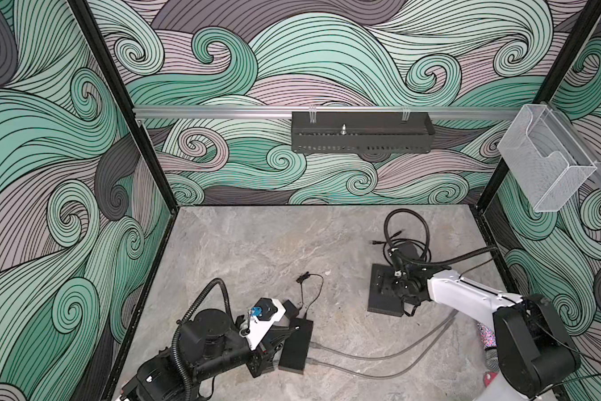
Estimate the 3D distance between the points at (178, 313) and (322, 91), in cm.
77.5
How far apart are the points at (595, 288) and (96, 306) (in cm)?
126.3
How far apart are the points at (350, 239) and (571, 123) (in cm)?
69.7
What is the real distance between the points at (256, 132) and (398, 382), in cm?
84.8
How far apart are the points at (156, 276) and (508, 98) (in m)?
1.216
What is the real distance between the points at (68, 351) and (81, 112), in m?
0.569
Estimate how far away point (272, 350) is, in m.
0.581
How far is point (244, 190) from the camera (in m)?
1.249
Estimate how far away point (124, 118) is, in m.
0.976
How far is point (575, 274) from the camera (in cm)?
85.4
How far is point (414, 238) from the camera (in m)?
1.157
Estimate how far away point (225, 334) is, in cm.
50.6
